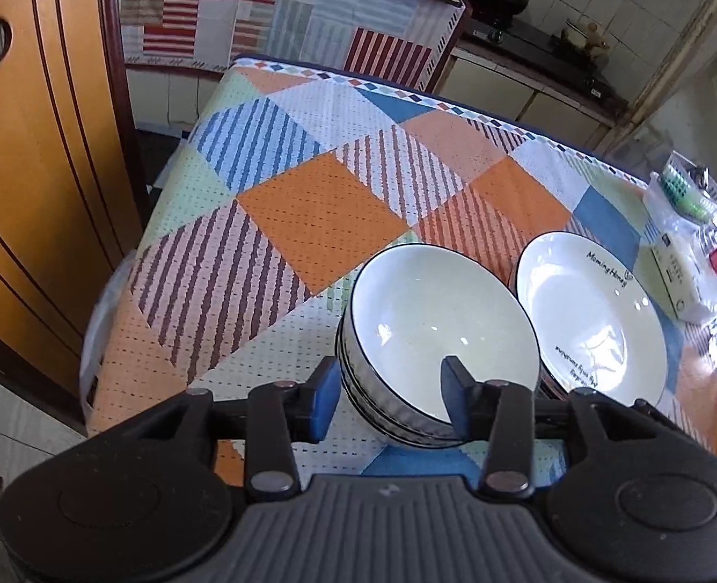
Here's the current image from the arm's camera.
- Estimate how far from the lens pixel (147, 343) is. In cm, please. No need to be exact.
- Its depth is about 25 centimeters.
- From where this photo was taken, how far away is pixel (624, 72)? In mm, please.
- 1144 millimeters from the camera.
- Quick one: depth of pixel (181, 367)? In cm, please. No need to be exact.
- Looks like 25 centimeters.
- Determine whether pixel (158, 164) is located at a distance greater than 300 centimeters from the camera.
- no
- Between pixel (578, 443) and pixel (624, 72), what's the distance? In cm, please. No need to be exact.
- roughly 171 centimeters
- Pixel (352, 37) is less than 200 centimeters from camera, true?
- yes
